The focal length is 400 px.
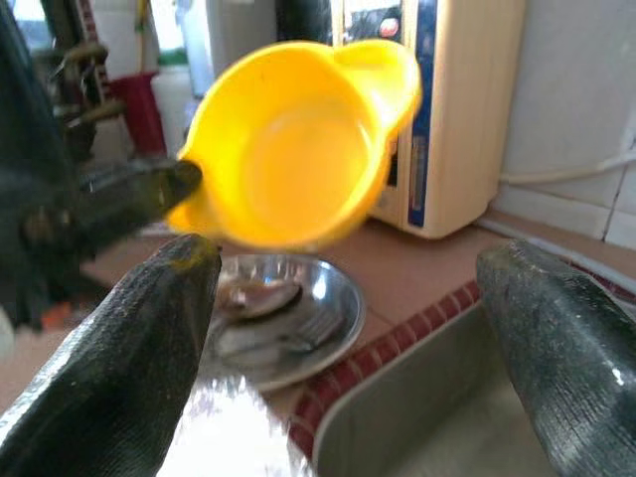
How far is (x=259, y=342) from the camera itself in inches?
12.05

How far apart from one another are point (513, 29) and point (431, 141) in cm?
13.9

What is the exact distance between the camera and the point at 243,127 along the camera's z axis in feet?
0.81

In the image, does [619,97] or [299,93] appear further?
[619,97]

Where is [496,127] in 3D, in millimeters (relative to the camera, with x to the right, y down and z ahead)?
(183, -108, 406)

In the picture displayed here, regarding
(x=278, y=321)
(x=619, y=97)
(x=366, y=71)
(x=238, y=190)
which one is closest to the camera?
(x=366, y=71)

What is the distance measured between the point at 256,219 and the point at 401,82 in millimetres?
111

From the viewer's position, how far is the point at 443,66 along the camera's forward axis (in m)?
0.33

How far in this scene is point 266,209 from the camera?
24.3cm

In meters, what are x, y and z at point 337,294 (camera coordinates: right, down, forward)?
(0.015, 0.048, 0.307)

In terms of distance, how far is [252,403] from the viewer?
19.7 centimetres

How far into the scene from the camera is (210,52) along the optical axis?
1.480 ft

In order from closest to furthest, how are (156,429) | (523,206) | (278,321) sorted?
(156,429) < (278,321) < (523,206)

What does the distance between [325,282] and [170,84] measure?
0.39 m

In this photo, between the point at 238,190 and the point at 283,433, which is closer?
the point at 283,433

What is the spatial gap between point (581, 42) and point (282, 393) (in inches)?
16.61

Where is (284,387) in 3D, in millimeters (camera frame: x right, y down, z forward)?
(-21, 96, 247)

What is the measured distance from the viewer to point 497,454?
0.37 metres

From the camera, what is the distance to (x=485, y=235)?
1.434 feet

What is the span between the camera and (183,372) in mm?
74

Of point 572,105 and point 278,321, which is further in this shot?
point 572,105

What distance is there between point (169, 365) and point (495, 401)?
0.42 m

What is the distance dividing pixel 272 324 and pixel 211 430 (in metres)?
0.13
